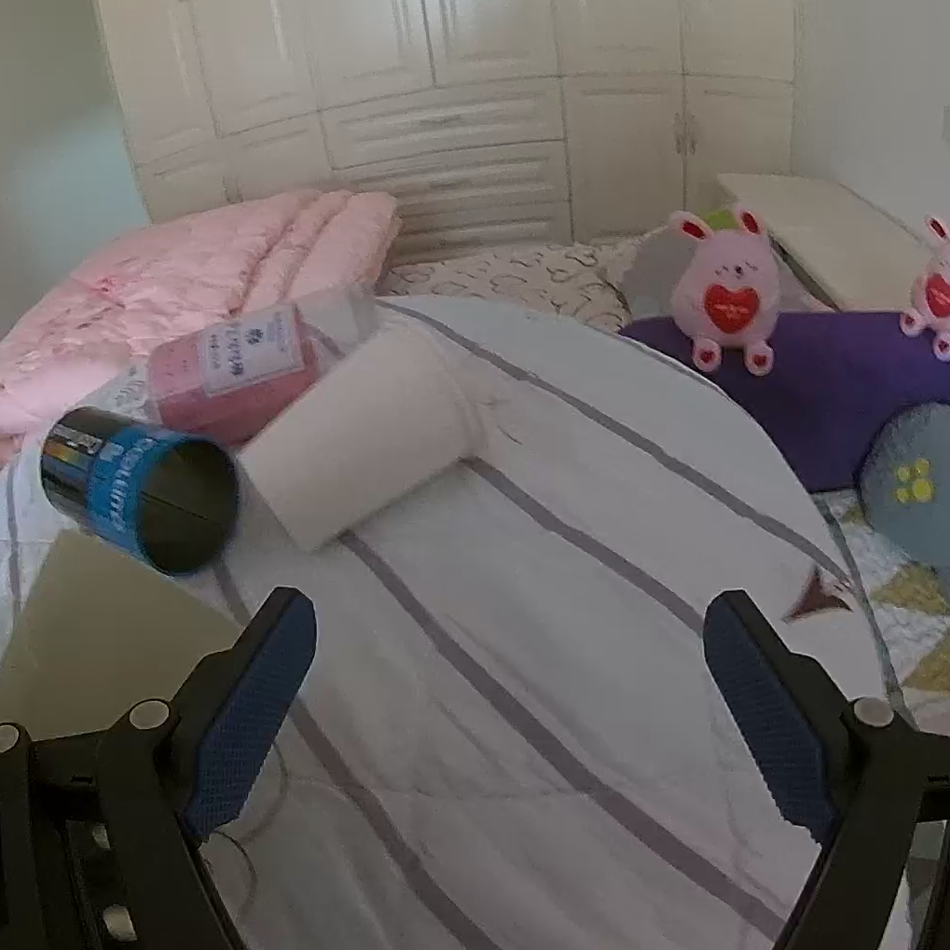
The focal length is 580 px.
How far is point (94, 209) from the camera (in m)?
2.140
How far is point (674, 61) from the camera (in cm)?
145.0
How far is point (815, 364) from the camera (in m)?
0.546
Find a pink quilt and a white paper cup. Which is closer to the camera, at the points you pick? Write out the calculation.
Pink quilt: at (168, 280), depth ≈ 99.9 cm
White paper cup: at (390, 419), depth ≈ 22.6 cm
Comparison: 22.6 < 99.9
Closer: white paper cup
